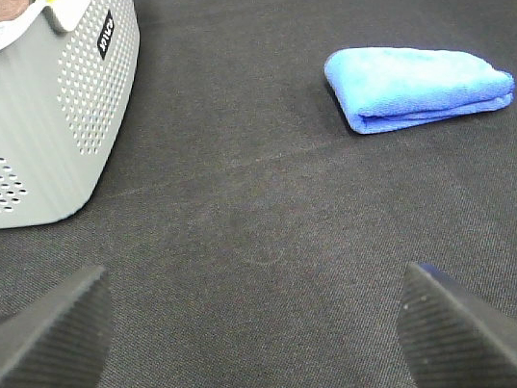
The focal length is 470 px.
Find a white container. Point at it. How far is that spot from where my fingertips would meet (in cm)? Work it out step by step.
Where the fingertips would meet: at (255, 299), depth ≈ 12.1 cm
White container: at (31, 138), depth ≈ 36.1 cm
Ahead = object depth - fingertip depth = 36.1 - 12.1 = 24.0 cm
Right of the fingertips ≈ -16.9 cm
Down from the fingertips ≈ -5.9 cm
Straight-line distance = √(ahead² + right² + down²) = √(24.0² + (-16.9)² + (-5.9)²) = 29.9 cm
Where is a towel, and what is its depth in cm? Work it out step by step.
Pixel: (388, 89)
Opposite edges: (334, 92), (513, 82)
Apparent size = √((513 - 334)² + (92 - 82)²) = 179 px
True size ≈ 17.9 cm
Distance = focal length × true size / apparent size = 470 × 17.9 / 179 = 47.0 cm
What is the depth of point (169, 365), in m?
0.350
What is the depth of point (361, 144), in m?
0.493
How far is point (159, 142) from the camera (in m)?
0.500
